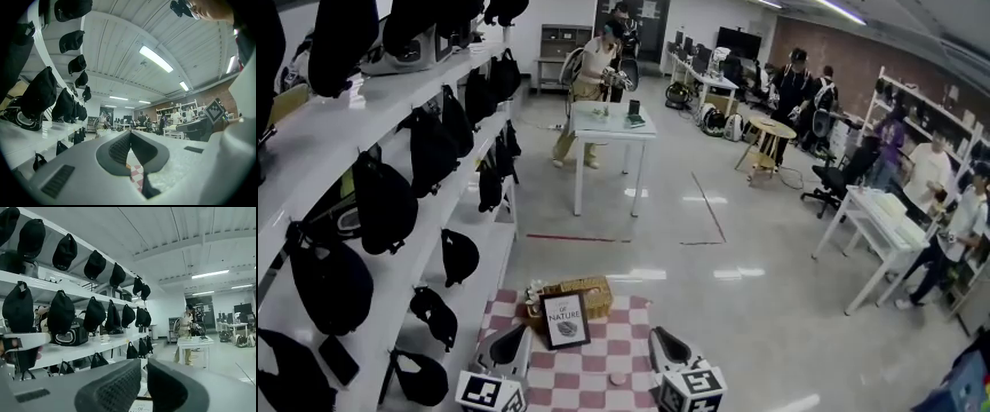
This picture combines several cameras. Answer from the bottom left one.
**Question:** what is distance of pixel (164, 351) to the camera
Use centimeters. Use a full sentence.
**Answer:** Along the camera's viewing axis, pixel (164, 351) is 364.6 cm out.

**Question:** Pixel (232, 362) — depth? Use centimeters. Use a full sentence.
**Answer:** From the lens, pixel (232, 362) is about 157.3 cm away.

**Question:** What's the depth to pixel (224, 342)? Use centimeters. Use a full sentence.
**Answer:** Relative to the camera, pixel (224, 342) sits at a depth of 309.2 cm.

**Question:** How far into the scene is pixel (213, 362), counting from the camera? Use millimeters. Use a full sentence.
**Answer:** Looking through the camera, pixel (213, 362) is about 1874 mm away.

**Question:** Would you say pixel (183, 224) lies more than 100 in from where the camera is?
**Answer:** no

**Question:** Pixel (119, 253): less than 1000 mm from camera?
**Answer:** no

